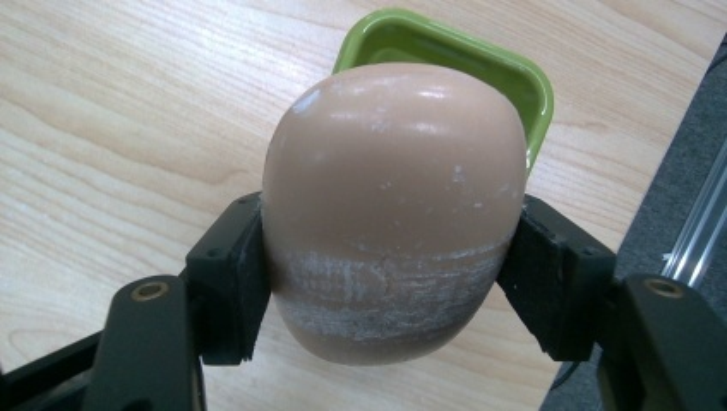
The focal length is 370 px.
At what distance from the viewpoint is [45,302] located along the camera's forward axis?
19.3 centimetres

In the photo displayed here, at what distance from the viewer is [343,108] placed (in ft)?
0.229

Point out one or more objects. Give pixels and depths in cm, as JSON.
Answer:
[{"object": "beige soap bar", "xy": [395, 213], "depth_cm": 7.4}]

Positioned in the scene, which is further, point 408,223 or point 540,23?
point 540,23

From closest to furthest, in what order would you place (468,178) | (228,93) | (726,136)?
(468,178)
(228,93)
(726,136)

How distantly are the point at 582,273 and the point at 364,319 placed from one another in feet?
0.151

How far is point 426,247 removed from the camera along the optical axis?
7.8cm

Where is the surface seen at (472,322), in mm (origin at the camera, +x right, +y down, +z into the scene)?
(59, 62, 197)

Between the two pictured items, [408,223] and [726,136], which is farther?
[726,136]

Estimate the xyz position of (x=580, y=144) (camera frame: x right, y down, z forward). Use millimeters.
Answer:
(113, -32, 191)

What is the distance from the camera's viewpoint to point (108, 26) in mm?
183

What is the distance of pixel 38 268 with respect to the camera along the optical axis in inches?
7.54

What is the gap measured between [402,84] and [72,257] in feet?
0.671

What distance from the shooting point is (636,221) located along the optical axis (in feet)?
2.820

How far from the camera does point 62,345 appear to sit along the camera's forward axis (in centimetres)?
19.5

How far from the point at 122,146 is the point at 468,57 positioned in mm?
170

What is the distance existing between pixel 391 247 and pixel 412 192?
0.013 metres

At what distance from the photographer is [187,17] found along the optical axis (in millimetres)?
182
